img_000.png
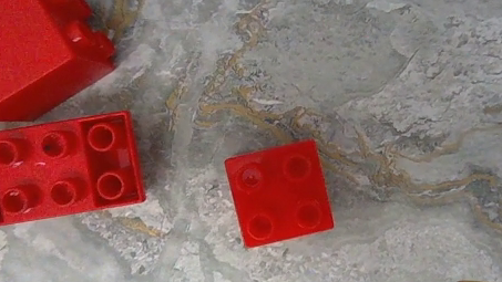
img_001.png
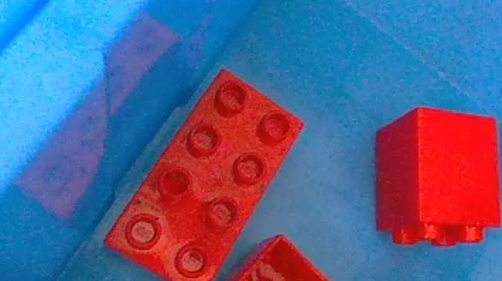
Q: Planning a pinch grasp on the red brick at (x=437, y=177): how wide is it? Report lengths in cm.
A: 4.4 cm
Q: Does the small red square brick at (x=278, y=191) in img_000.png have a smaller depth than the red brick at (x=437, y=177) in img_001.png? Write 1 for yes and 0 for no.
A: 1
